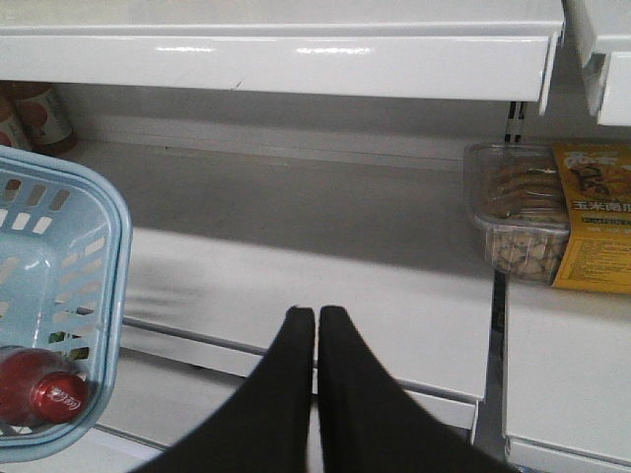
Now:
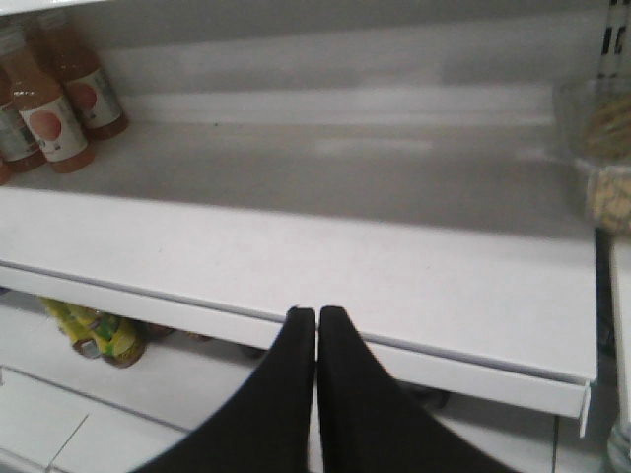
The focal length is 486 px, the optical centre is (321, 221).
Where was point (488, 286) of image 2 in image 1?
[405, 316]
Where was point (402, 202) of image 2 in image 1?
[338, 237]
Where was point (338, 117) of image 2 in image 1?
[284, 151]
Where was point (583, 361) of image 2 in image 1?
[475, 383]
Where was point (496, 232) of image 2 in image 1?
[415, 268]
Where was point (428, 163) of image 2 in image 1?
[362, 200]
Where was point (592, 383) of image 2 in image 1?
[480, 402]
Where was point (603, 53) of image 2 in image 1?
[509, 118]
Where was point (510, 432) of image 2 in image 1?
hidden
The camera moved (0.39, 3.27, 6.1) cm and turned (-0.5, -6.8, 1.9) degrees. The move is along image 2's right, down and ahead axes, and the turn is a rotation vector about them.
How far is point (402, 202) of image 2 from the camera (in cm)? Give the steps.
Match in image 1: (338, 237)
Lens distortion: small
With the camera's turn undone = (338, 237) rotated by (0.5, 6.8, -1.9) degrees = (397, 231)
Shift in y = 231 − 202 = 29 px
Pixels from centre = 231 − 221 = 10 px
Depth = (focal length × move down − pixels from centre × move ahead) / shift = (486 × 3.27 − 10 × 6.1) / 29 = (1589.22 − 61) / 29 = 1528.22 / 29 = 52.7 cm
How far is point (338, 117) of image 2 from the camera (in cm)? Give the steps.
Match in image 1: (284, 151)
Lens distortion: small
With the camera's turn undone = (284, 151) rotated by (0.5, 6.8, -1.9) degrees = (339, 147)
Shift in y = 147 − 117 = 30 px
Pixels from centre = 147 − 221 = -74 px
Depth = (focal length × move down − pixels from centre × move ahead) / shift = (486 × 3.27 − (-74) × 6.1) / 30 = (1589.22 − (-451.4)) / 30 = 2040.62 / 30 = 68.0 cm
